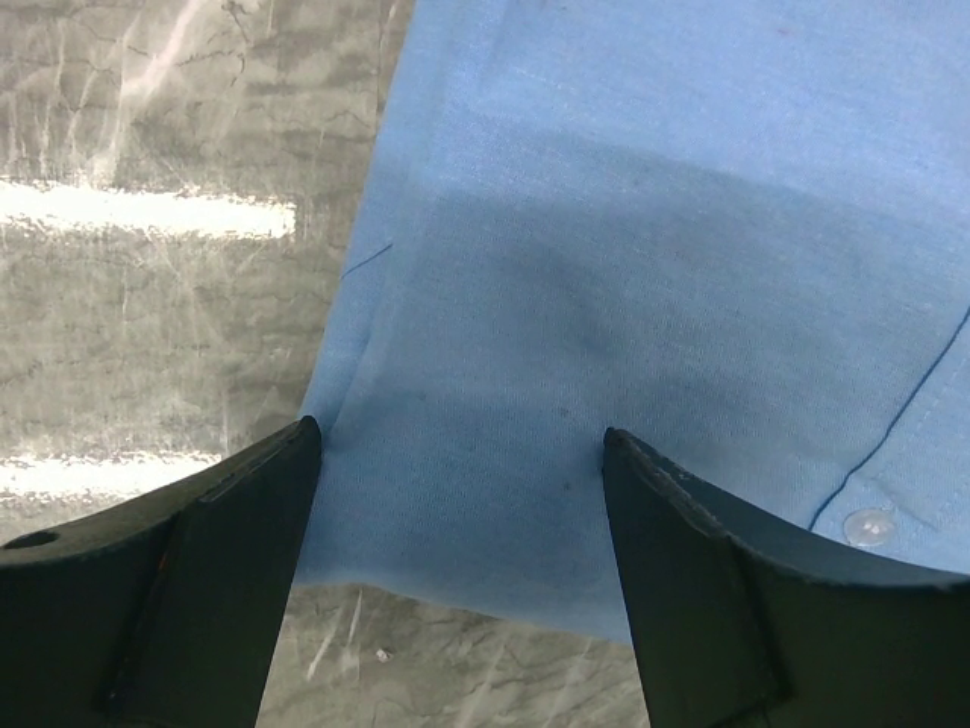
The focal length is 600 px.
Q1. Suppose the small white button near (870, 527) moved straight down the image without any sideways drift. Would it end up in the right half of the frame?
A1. yes

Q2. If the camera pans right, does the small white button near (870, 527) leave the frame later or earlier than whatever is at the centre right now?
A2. later

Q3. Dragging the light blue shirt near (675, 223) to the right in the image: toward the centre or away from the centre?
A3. away from the centre

